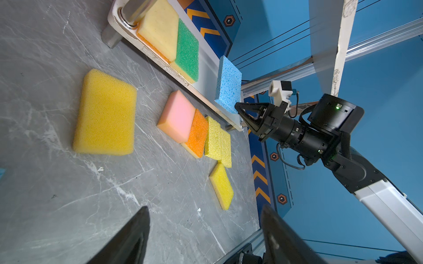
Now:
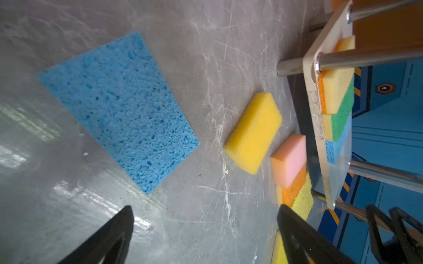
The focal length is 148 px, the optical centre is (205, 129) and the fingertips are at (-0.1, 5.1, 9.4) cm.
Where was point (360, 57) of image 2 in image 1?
out of view
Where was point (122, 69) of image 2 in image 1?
out of view
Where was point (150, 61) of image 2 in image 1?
out of view
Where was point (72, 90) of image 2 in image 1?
out of view
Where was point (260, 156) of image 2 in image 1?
[130, 133]
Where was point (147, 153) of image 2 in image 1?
out of view
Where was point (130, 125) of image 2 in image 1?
out of view
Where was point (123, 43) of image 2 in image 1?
out of view
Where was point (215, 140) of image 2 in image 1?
[53, 150]
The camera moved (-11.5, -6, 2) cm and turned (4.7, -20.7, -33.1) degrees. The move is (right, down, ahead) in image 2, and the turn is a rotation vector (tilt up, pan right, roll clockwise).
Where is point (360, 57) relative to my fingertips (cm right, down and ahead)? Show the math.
Match in image 1: out of view, so can't triangulate
Estimated depth ~ 19.4 cm
Right of the camera ~ 20.3 cm
Down from the camera ~ -8.8 cm
Offset = (right, down, depth) - fingertips = (20.3, -8.8, 19.4) - (-0.1, 5.1, 9.4) = (20.4, -13.9, 10.0) cm
Would the fingertips close on that exact spot? no
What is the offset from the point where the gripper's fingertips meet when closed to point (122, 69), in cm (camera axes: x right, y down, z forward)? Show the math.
Match in image 1: out of view, so can't triangulate
Estimated depth ~ 12.0 cm
Right of the camera ~ -6.7 cm
Down from the camera ~ -4.6 cm
Offset = (right, down, depth) - fingertips = (-6.7, -4.6, 12.0) - (-0.1, 5.1, 9.4) = (-6.6, -9.7, 2.6) cm
Would the fingertips close on that exact spot? no
